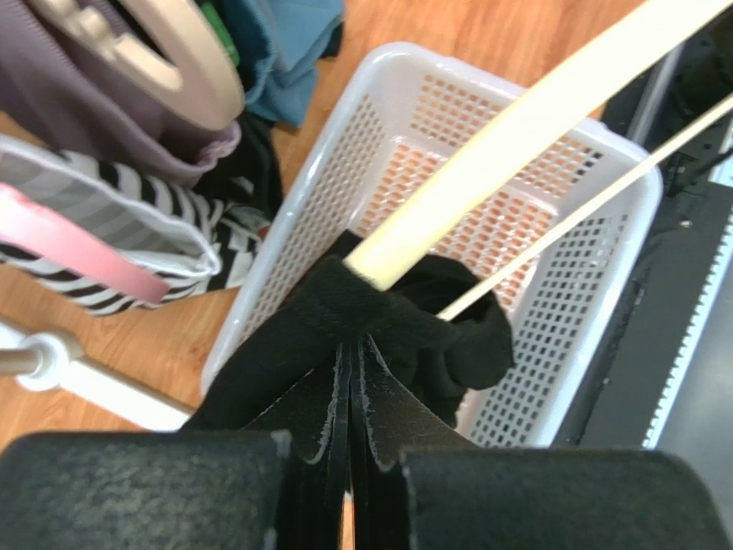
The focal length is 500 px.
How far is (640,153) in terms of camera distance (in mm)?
402

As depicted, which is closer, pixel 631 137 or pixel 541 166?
pixel 541 166

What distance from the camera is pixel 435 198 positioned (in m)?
0.102

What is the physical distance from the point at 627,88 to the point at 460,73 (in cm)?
22.9

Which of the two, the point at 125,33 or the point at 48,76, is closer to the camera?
the point at 125,33

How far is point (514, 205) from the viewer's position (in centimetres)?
50.0

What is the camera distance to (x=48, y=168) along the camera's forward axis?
0.161 metres

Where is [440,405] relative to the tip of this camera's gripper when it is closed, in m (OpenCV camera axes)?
(0.064, 0.085, 0.253)

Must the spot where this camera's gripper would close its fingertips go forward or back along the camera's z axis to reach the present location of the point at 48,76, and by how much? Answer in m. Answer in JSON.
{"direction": "forward", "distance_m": 0.040}

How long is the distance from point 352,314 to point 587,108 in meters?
0.062

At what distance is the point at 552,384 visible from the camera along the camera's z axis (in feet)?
1.304

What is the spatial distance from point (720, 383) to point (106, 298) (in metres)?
1.070

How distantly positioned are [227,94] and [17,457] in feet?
0.372

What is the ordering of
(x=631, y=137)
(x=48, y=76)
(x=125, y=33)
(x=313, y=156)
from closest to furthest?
(x=125, y=33)
(x=48, y=76)
(x=313, y=156)
(x=631, y=137)

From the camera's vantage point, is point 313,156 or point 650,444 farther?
point 650,444

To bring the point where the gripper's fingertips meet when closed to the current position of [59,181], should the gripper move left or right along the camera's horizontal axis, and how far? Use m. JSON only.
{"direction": "left", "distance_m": 0.102}

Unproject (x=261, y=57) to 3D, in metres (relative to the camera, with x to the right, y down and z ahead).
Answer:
(-0.058, -0.119, 0.271)

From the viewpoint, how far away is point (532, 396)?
416mm

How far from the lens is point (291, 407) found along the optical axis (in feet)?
0.284

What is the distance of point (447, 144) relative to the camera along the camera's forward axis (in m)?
0.493

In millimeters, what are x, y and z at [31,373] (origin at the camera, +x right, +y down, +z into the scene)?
(-312, 91, 448)

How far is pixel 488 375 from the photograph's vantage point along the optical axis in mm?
403

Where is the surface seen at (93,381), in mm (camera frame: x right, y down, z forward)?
(-266, 104, 473)

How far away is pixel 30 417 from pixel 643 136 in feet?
2.252

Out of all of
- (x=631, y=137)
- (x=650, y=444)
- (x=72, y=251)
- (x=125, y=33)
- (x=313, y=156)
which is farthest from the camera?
(x=631, y=137)

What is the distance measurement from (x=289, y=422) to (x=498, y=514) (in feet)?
0.177

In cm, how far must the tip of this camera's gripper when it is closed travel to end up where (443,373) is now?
26.2
